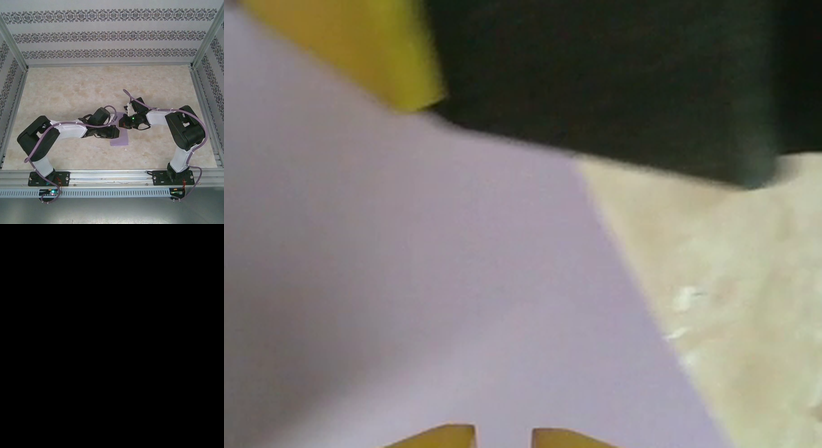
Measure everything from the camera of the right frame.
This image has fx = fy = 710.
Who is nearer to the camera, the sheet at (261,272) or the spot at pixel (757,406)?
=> the sheet at (261,272)
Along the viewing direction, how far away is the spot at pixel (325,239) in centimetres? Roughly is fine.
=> roughly 10 centimetres
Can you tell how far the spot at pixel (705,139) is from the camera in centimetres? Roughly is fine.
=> roughly 7 centimetres
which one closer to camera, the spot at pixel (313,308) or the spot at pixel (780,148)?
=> the spot at pixel (780,148)
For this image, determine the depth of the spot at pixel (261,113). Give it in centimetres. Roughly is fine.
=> roughly 10 centimetres
